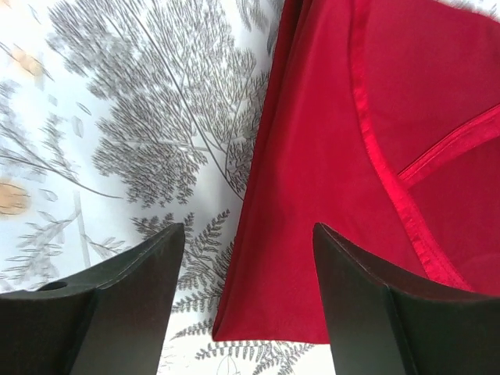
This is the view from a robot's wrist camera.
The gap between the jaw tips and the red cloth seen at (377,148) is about 104mm.
